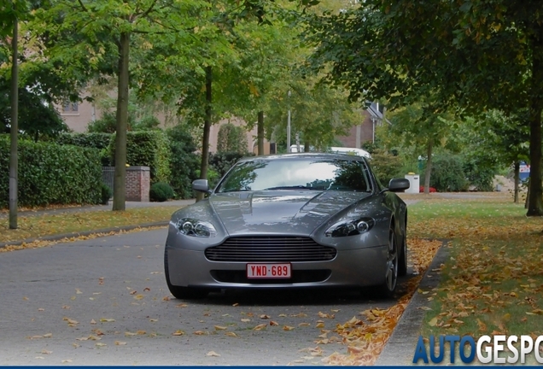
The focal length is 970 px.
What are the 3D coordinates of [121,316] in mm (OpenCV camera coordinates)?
(-1356, 1194, 8812)

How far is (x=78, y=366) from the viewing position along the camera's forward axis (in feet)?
21.1

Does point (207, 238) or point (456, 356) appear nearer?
point (456, 356)

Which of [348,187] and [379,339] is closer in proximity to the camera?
[379,339]

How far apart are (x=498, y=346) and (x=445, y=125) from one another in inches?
1800

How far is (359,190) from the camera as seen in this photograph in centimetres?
1072

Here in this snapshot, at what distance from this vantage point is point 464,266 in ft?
39.5

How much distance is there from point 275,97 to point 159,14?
16.9 m

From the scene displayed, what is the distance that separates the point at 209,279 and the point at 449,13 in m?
5.64

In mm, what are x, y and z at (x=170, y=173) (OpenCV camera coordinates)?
(-4912, -518, 47281)

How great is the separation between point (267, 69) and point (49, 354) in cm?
2628

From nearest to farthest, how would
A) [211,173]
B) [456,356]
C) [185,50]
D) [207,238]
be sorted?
[456,356], [207,238], [185,50], [211,173]

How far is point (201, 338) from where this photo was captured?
24.8ft

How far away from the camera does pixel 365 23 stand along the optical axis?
1822 centimetres

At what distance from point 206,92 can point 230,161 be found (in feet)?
76.7

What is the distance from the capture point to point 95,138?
4719 cm

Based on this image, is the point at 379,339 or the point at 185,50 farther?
the point at 185,50

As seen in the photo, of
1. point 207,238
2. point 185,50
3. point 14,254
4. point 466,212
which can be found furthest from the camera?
point 466,212

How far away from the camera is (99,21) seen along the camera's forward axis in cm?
2394

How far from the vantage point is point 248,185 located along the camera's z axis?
10961 mm

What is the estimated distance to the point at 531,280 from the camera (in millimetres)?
10078

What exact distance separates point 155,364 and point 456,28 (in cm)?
878

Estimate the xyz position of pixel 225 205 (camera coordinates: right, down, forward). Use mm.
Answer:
(-468, 214, 9984)
